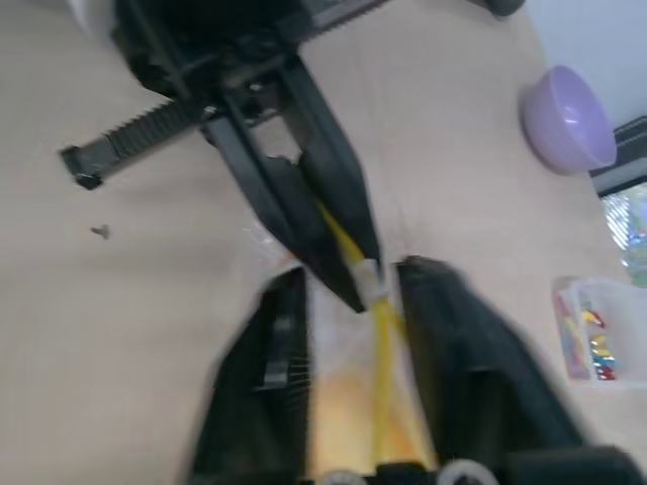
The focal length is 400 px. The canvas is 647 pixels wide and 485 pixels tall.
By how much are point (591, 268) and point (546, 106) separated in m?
0.18

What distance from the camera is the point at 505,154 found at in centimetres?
41.1

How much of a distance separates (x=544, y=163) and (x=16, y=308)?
19.46 inches

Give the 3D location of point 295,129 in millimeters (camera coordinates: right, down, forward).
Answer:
(-7, -35, 125)

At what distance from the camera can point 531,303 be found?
35.3 centimetres

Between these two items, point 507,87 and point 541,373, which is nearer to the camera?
point 541,373

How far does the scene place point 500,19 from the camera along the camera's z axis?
0.51 meters

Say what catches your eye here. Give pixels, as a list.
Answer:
- small white slider (365, 272)

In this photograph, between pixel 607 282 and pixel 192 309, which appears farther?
pixel 607 282

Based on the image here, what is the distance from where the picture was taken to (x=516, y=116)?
450mm

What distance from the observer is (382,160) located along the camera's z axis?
0.30 metres

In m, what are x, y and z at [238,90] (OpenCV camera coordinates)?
(-0.023, -0.043, 0.113)

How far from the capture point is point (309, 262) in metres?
0.12

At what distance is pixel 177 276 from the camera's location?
0.19 meters

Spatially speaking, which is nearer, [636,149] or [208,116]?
[208,116]

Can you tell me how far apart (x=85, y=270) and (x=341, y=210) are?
0.12m

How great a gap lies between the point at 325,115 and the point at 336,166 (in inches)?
0.59

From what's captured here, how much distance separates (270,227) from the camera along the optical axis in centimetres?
11.7
